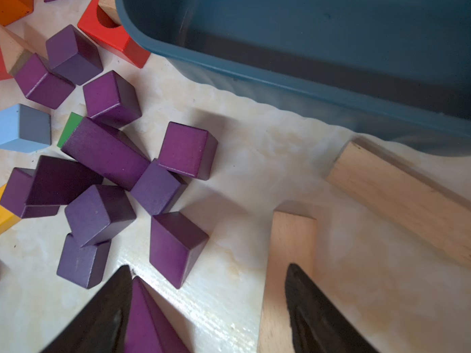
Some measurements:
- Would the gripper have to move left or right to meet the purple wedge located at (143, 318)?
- Left, as far as I can tell.
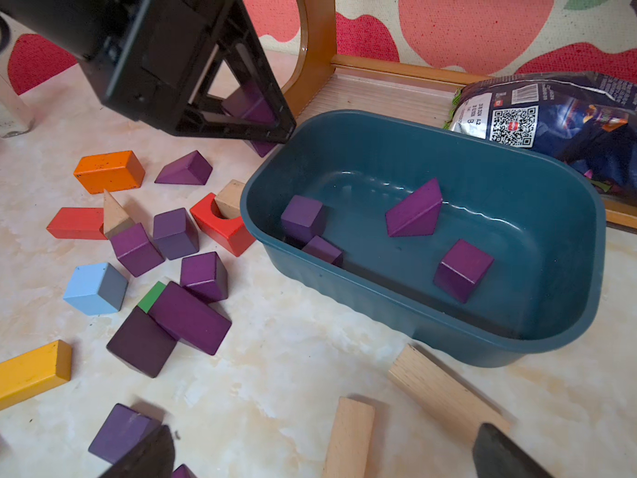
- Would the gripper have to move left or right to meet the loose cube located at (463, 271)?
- Right, as far as I can tell.
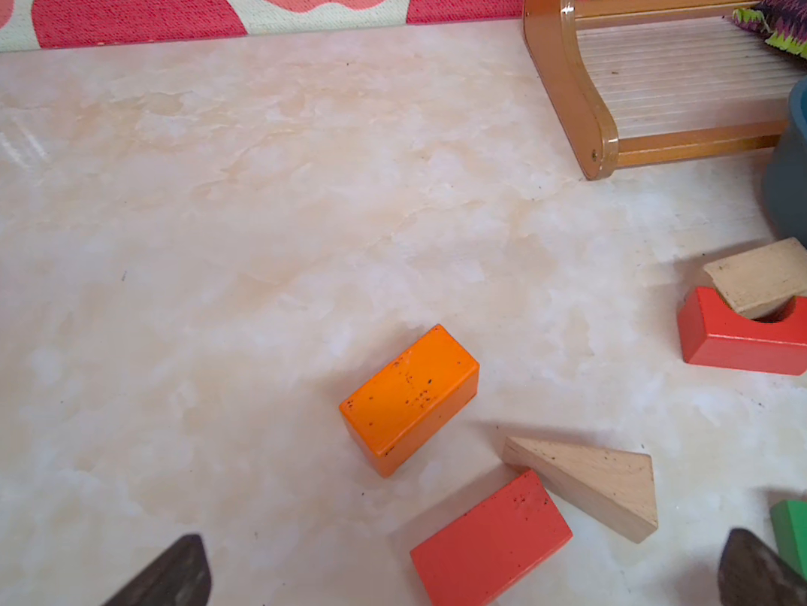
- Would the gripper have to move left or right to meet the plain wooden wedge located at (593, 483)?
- Right, as far as I can tell.
